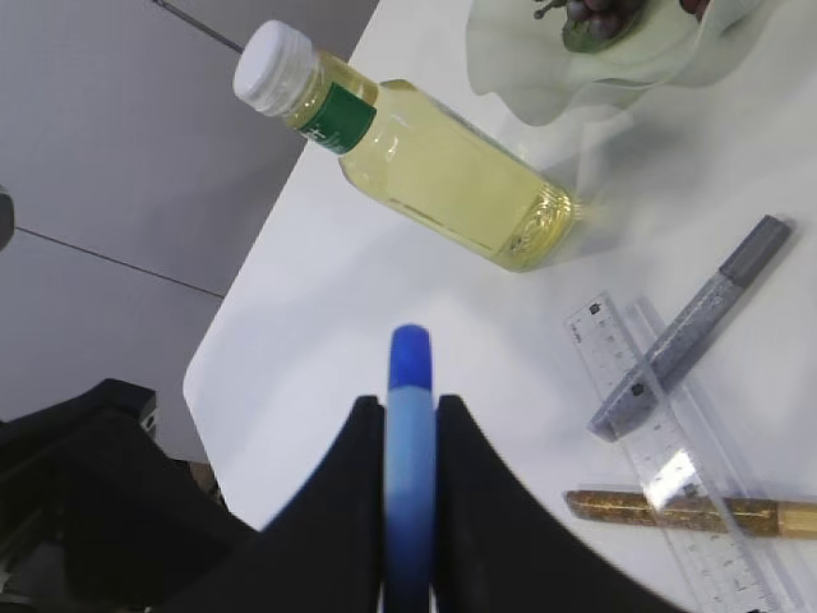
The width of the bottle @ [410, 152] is 60 millimeters.
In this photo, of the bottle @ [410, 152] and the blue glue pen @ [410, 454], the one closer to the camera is the blue glue pen.
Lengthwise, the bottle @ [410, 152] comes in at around 210 millimeters.
